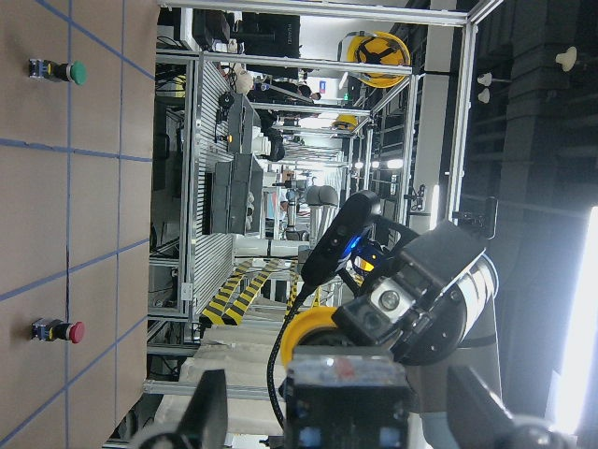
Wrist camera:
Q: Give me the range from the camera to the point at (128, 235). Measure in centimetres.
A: 117.1 centimetres
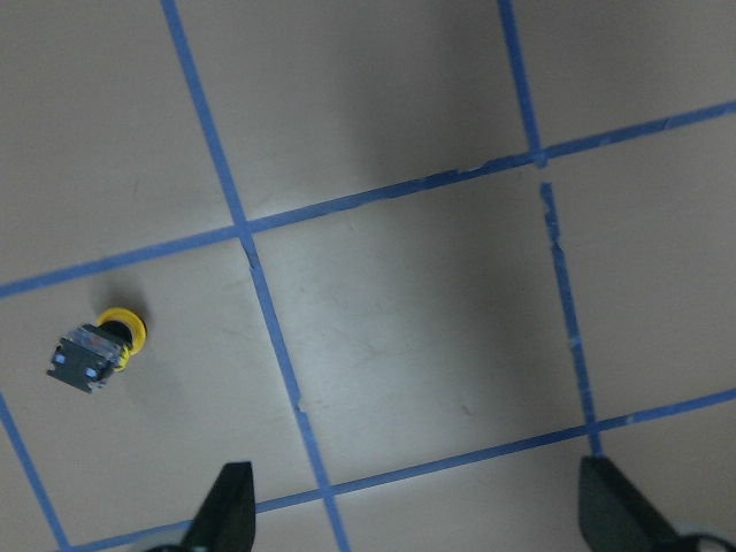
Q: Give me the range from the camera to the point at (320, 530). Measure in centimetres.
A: 45.8 centimetres
